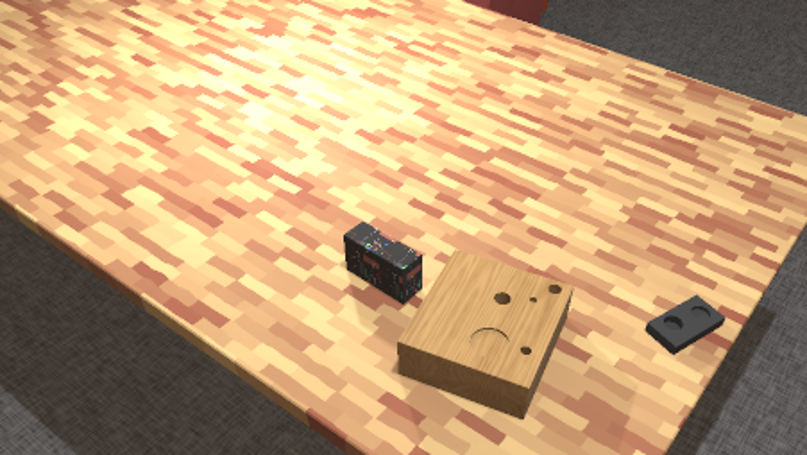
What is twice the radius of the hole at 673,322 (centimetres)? 2
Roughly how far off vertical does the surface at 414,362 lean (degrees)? 0
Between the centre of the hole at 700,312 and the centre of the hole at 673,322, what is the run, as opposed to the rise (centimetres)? 4
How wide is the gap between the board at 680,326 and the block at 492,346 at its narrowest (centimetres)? 9
